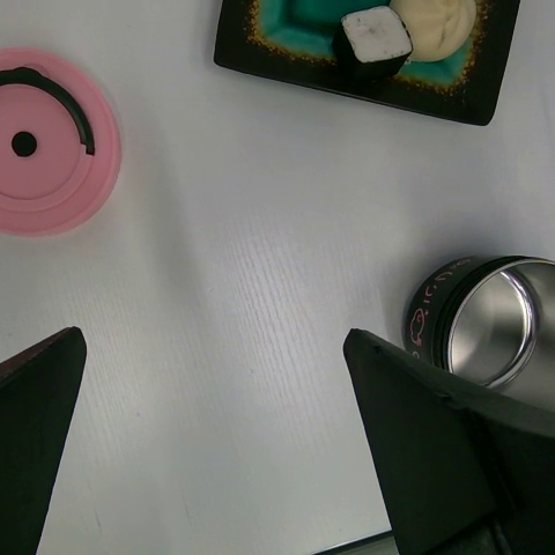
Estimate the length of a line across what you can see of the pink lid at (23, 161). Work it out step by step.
Real size ≈ 12.1 cm
Opposite edges: (23, 49), (23, 235)
Apparent size = 235 − 49 = 186 px
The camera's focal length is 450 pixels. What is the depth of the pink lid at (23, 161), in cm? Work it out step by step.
Depth = focal length × real size ÷ apparent size = 450 × 12.1 ÷ 186 = 29.3 cm
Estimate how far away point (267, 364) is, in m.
0.345
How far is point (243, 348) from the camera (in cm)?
34.2
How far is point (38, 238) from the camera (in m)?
0.319
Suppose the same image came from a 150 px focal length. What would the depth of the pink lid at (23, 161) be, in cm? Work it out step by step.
Depth = focal length × real size ÷ apparent size = 150 × 12.1 ÷ 186 = 9.8 cm
